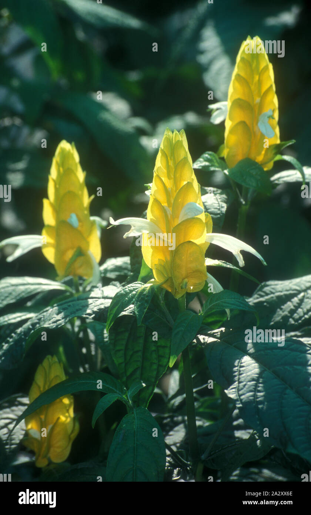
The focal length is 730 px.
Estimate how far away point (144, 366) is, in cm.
46.2
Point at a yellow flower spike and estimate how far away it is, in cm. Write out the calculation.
Pixel: (178, 223)
Edges: (166, 130), (189, 291)
Span in the image = √((189 − 166)² + (291 − 130)²) = 163 px
Physical span ≈ 9.7 cm
Distance from the camera = focal length × physical span / span in the image = 730 × 9.7 / 163 = 43.4 cm
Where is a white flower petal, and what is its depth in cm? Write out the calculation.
Pixel: (233, 246)
Edges: (206, 234), (266, 263)
Span in the image = √((266 − 206)² + (263 − 234)²) = 67 px
Physical span ≈ 4.0 cm
Distance from the camera = focal length × physical span / span in the image = 730 × 4.0 / 67 = 43.6 cm
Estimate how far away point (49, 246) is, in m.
0.552
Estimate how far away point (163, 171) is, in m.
0.440
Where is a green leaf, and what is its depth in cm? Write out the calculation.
Pixel: (76, 387)
Edges: (17, 419), (117, 379)
Span in the image = √((117 − 17)² + (419 − 379)²) = 108 px
Physical span ≈ 6.8 cm
Distance from the camera = focal length × physical span / span in the image = 730 × 6.8 / 108 = 46.0 cm
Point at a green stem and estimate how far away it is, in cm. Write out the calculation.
Pixel: (190, 404)
Edges: (181, 298), (196, 480)
Span in the image = √((196 − 181)² + (480 − 298)²) = 183 px
Physical span ≈ 11.8 cm
Distance from the camera = focal length × physical span / span in the image = 730 × 11.8 / 183 = 47.1 cm
